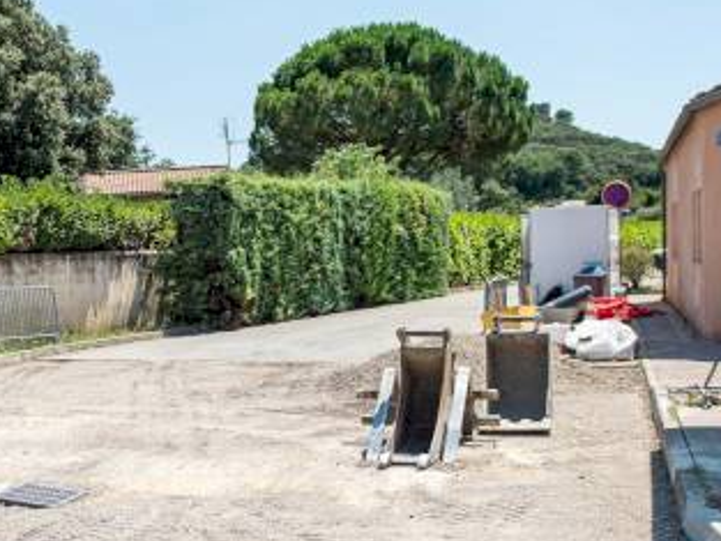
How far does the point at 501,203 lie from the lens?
65.8 meters

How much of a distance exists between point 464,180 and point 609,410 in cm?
4422

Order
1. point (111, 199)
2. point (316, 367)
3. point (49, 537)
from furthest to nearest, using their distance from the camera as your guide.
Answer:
point (111, 199) > point (316, 367) > point (49, 537)

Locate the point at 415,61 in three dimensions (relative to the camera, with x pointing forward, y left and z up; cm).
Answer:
(5305, -230, 896)

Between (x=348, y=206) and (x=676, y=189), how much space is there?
7310 mm

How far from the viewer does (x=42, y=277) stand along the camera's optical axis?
19.5 metres

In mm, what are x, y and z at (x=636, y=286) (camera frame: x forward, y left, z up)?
(36522, -7916, -475)

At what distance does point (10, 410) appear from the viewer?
12.4 m

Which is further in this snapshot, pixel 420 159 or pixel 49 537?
pixel 420 159

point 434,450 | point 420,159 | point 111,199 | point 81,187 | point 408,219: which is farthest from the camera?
point 420,159

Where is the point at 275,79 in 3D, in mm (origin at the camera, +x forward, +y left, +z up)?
(55617, 3905, 8684)

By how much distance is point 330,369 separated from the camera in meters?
15.6

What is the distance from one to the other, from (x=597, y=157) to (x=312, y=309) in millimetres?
58256

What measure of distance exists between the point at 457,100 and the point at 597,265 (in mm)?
30762

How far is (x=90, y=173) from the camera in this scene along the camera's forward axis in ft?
133

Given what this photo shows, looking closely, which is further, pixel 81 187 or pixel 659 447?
pixel 81 187

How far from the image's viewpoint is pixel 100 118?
3930 centimetres

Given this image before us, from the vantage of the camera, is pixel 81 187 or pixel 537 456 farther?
pixel 81 187

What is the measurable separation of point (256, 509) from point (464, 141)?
1866 inches

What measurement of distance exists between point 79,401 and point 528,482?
605cm

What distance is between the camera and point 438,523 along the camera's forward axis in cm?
756

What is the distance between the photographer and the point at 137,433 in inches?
434

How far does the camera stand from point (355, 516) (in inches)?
304
